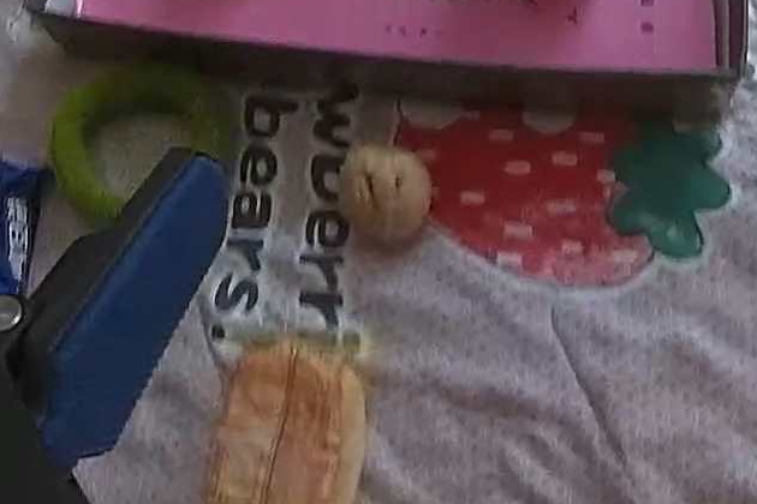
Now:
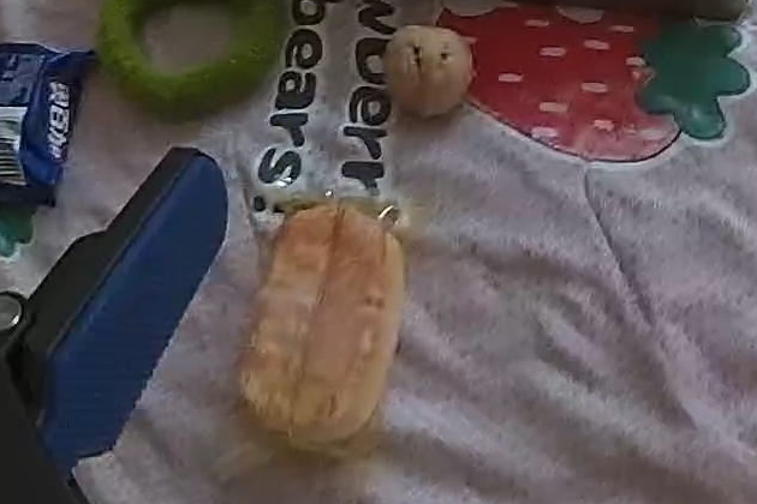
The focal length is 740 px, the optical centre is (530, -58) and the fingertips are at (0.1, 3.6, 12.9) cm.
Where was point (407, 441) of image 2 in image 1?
out of view
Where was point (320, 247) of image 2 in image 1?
[276, 390]
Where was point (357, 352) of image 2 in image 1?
[317, 496]
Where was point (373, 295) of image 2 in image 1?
[330, 440]
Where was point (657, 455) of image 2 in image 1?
out of view
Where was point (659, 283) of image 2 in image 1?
[630, 419]
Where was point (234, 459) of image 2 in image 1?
out of view
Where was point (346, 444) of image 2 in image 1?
out of view
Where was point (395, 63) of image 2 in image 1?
[348, 191]
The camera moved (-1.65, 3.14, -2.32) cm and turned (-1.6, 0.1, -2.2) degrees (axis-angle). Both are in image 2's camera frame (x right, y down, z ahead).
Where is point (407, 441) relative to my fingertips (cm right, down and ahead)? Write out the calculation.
In image 1: out of view, so can't triangulate
Depth by eye ≈ 18.5 cm
Right of the camera ≈ -3.7 cm
Down from the camera ≈ 15.2 cm
From the fingertips = (right, down, depth) − fingertips = (-3.7, 15.2, 18.5) − (0.1, 3.6, 12.9) = (-3.8, 11.6, 5.6) cm
If I closed now, would that point be between the fingertips? no
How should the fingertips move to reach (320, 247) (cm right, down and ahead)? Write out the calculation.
In image 1: (276, 390)
Lens distortion: too large to triangulate
Depth by eye ≈ 20.8 cm
Right of the camera ≈ -6.5 cm
Down from the camera ≈ 9.4 cm
From the fingertips = (right, down, depth) − fingertips = (-6.5, 9.4, 20.8) − (0.1, 3.6, 12.9) = (-6.6, 5.8, 7.9) cm
If I closed now, would that point be between the fingertips? no
